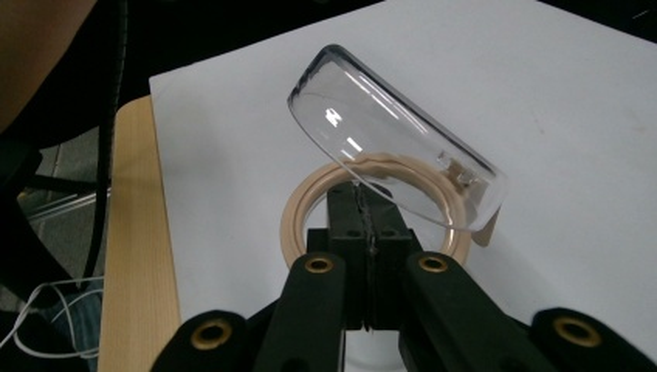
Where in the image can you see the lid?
(388, 146)

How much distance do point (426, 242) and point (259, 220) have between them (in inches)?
5.04

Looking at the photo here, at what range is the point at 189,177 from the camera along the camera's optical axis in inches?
12.17

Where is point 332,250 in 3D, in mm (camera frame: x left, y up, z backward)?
(-1, -15, -80)

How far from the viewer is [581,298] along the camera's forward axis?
19.7 cm

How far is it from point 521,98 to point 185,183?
1.064 feet

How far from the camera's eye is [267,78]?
402mm

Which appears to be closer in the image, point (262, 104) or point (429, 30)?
point (262, 104)

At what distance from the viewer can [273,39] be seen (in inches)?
18.25

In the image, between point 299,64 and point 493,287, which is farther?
point 299,64

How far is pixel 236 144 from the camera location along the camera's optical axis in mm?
330

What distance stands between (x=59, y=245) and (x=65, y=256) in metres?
0.07

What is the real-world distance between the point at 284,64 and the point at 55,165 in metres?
1.54

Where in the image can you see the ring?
(299, 213)

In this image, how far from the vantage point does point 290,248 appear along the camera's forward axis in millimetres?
126

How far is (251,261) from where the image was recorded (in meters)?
0.24

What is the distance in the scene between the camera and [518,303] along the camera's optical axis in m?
0.20

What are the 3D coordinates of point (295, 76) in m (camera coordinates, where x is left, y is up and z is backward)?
(0.038, 0.130, -0.396)

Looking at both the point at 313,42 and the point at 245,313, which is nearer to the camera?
the point at 245,313
